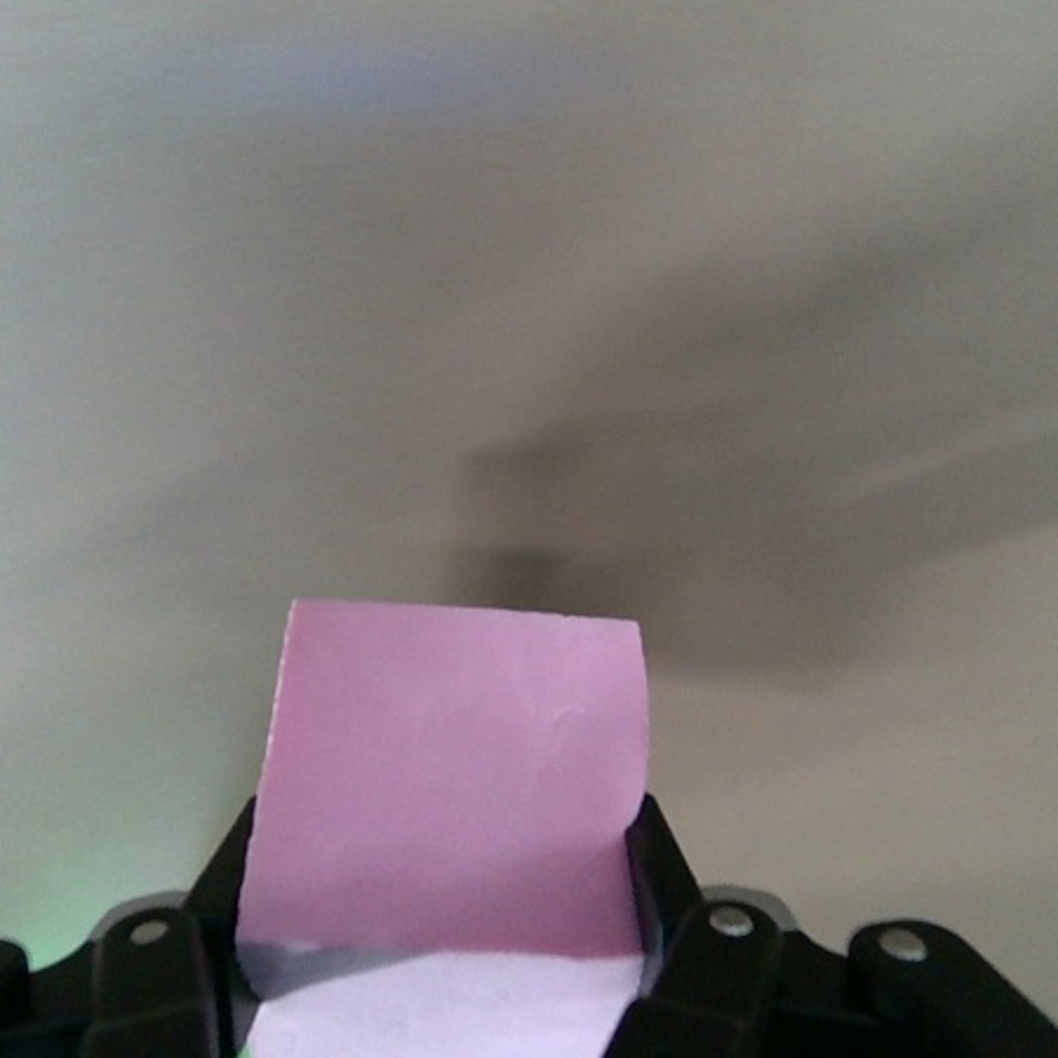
- the pink block at (454,777) range from camera: 13.4 centimetres
